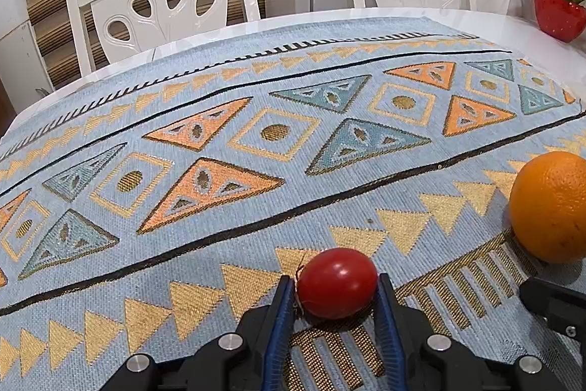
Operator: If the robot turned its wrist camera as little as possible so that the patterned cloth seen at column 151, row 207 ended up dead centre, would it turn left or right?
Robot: left
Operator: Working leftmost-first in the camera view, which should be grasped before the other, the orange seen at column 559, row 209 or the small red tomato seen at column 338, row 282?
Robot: the small red tomato
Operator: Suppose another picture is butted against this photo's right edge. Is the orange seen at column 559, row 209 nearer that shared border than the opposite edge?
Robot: yes
